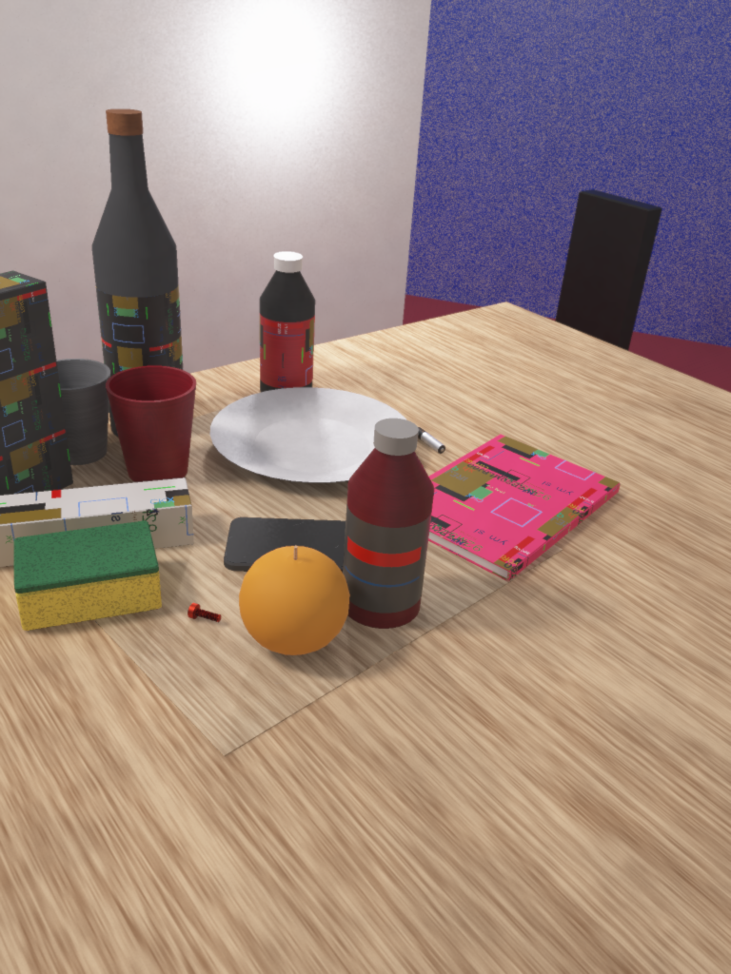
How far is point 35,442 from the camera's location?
71.6 centimetres

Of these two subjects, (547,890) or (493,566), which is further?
(493,566)

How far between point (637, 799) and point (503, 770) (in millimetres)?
80

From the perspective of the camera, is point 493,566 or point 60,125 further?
point 60,125

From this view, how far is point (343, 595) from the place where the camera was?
1.880 feet

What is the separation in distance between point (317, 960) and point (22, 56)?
3.210ft

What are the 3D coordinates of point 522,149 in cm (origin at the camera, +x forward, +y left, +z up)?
(357.0, -66.4, 143.2)

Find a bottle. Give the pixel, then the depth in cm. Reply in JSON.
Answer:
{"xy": [286, 327], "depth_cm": 90.0}

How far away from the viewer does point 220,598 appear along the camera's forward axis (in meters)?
0.641

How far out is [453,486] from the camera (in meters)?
0.785

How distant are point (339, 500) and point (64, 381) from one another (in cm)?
29.0

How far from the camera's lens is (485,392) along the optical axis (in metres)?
1.001

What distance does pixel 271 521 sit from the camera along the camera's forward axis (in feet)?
2.363

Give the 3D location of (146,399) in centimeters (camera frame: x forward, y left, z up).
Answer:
(78.9, 20.6, 8.3)

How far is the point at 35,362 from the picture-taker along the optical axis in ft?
2.258

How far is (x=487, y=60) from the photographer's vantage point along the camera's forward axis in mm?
3448

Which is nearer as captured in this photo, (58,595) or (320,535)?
(58,595)

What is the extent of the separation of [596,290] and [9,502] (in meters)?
1.857
